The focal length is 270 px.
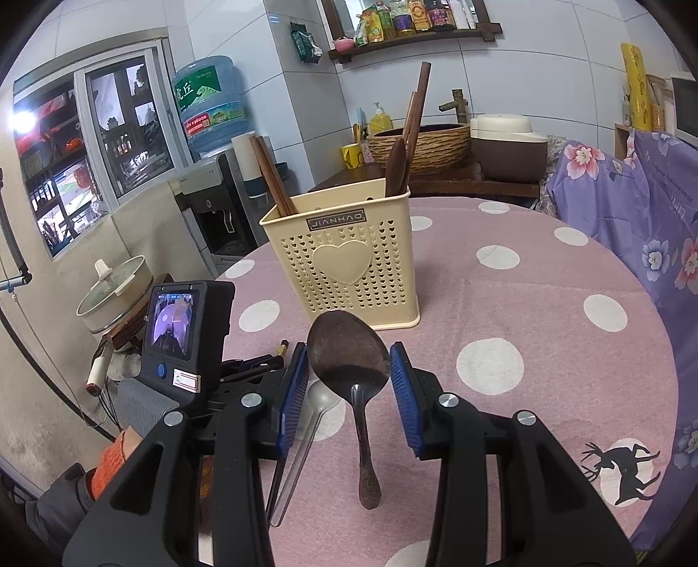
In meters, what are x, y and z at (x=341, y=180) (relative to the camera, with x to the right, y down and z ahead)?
(-0.032, -0.388, 0.980)

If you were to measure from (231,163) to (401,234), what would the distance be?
82.3 cm

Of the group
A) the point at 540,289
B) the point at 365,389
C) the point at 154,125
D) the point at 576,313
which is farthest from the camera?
the point at 154,125

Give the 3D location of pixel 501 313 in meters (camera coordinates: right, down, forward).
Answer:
(0.177, 0.037, 0.277)

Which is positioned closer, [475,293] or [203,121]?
[475,293]

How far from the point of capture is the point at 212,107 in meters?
0.723

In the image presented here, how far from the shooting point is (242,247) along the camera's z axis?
1.005m

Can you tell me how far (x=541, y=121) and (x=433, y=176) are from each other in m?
0.635

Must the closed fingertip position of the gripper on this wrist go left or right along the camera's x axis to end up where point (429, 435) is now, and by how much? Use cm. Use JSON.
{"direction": "right", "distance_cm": 2.2}

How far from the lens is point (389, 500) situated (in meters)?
0.152

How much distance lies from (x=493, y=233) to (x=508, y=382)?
0.300 metres

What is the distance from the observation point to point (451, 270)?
36.7cm

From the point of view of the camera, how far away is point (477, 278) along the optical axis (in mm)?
339

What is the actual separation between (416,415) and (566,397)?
0.697 ft

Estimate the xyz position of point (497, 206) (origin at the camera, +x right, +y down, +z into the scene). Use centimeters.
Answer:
(32.3, -16.5, 50.5)

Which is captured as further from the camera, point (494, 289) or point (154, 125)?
point (154, 125)

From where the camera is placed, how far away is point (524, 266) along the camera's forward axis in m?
0.331

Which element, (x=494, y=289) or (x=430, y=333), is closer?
(x=430, y=333)

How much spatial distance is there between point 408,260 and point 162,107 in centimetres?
127.3

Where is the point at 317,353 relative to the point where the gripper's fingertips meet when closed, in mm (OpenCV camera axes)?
(-15, -6, -17)

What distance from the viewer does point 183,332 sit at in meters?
0.153

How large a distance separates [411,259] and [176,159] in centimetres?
118.7

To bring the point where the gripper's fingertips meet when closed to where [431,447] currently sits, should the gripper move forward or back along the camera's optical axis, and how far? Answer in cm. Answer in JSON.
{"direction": "back", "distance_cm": 6.6}

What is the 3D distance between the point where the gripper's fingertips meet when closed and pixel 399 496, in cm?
13.4

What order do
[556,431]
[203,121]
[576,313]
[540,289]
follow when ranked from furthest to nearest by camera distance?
[203,121]
[540,289]
[576,313]
[556,431]

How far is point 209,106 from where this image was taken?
71.6 centimetres

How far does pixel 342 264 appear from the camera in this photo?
0.846 feet
